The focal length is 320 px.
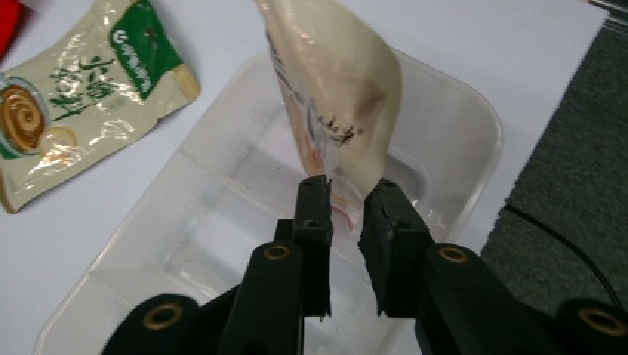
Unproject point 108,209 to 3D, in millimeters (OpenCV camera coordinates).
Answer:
(-154, 24, 241)

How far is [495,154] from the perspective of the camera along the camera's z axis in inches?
5.18

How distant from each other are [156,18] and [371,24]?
0.569ft

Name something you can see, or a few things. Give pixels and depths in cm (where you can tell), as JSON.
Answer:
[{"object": "container", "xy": [224, 184], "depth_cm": 23.3}, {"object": "green-and-cream sachet", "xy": [80, 104], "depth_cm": 25.5}, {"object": "pouch", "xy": [333, 82]}]

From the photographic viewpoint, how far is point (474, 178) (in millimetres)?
142

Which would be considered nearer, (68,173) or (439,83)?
(439,83)

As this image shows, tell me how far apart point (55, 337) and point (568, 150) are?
1.163 meters

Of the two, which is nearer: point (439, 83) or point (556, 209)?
point (439, 83)

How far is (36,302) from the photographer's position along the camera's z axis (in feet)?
0.755

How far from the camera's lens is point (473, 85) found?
235mm

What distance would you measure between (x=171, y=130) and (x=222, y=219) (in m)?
0.085

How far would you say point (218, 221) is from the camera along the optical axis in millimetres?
229

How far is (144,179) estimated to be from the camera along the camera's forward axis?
9.59 inches

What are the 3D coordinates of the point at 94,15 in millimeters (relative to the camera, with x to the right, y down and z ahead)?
(-189, -140, 275)

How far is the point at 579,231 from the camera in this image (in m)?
0.872

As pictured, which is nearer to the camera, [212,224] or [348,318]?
[348,318]

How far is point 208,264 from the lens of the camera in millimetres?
223

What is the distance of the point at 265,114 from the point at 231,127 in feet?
0.106
